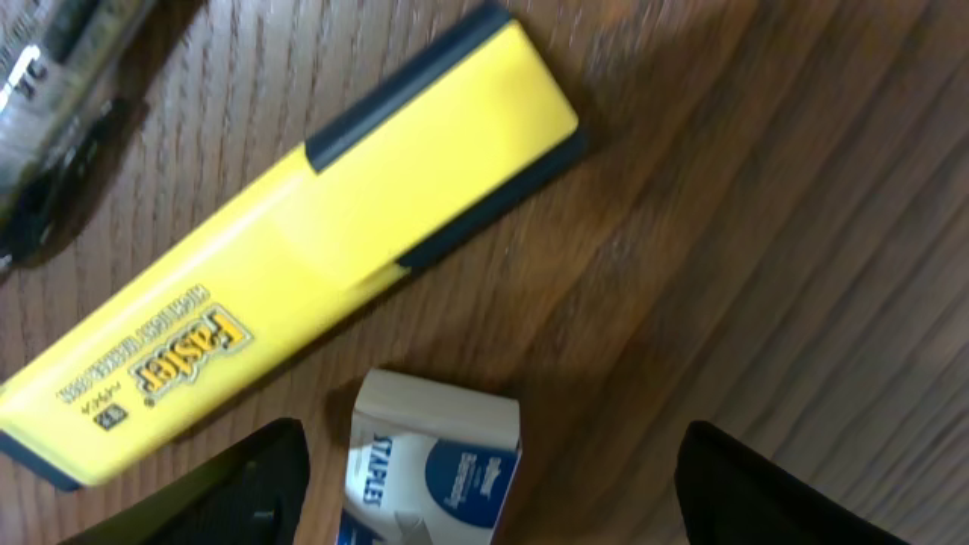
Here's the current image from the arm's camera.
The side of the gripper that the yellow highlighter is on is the left.
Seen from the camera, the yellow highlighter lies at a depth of 72 mm.
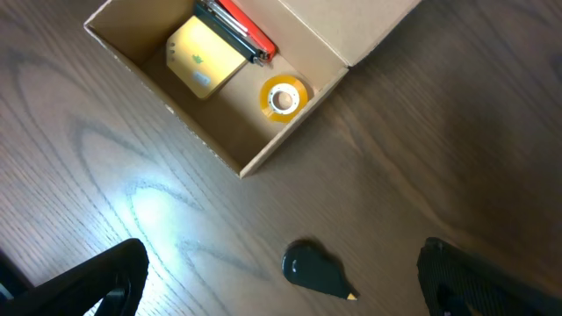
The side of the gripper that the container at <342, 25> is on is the right.
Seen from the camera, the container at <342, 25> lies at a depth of 245 mm.
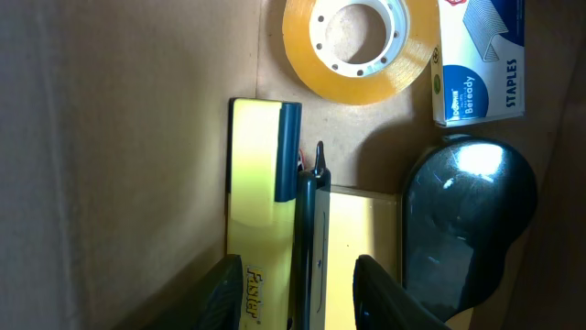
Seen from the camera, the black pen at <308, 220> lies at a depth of 110 mm.
